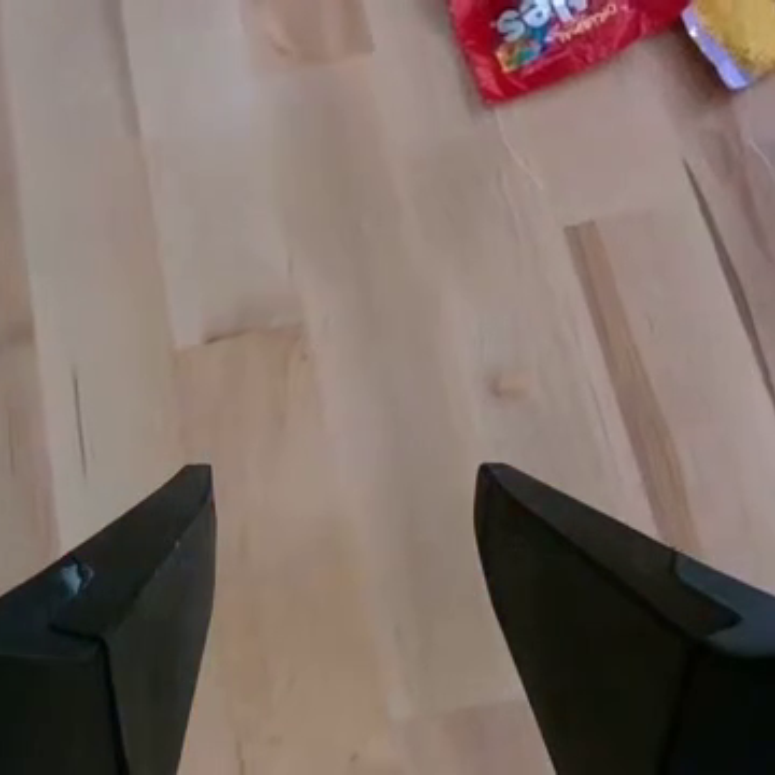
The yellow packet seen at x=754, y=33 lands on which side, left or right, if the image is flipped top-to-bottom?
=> right
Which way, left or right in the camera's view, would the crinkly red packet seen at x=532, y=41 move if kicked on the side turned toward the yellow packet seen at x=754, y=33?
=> left
